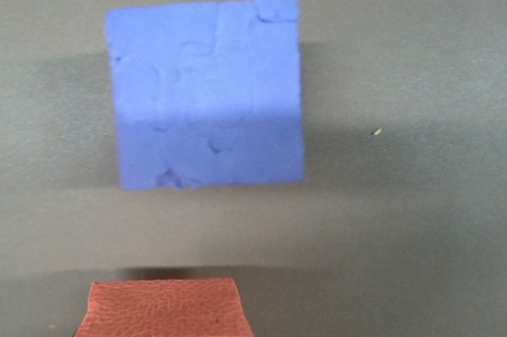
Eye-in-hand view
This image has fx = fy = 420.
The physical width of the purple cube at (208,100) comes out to 6 centimetres.
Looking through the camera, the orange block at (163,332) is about 13 centimetres away.
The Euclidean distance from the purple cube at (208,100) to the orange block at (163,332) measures 7 centimetres.
